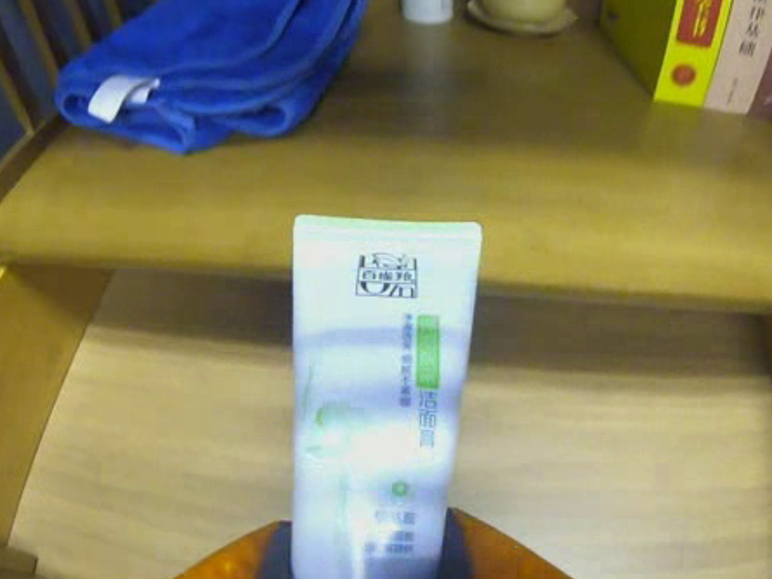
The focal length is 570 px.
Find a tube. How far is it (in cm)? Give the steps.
Location: (375, 423)
Endpoints: (294, 453), (455, 460)
Size in pixels = √((455 - 294)² + (460 - 453)²) = 161 px
Physical size ≈ 3.6 cm
Depth = focal length · physical size / size in pixels = 570 · 3.6 / 161 = 12.7 cm
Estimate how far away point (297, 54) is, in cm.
29.7
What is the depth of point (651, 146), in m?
0.299
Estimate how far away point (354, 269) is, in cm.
11.7
